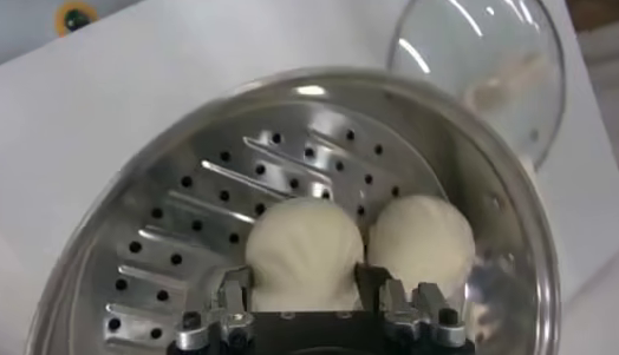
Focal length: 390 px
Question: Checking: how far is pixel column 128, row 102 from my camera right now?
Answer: 35.3 cm.

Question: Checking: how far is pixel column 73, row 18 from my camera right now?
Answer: 74.9 cm.

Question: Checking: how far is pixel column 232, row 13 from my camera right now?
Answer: 39.2 cm.

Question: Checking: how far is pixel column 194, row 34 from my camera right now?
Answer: 37.7 cm.

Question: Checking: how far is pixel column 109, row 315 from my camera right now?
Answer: 21.8 cm.

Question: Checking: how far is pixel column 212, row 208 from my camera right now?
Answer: 24.1 cm.

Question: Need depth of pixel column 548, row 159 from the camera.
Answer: 56.2 cm.

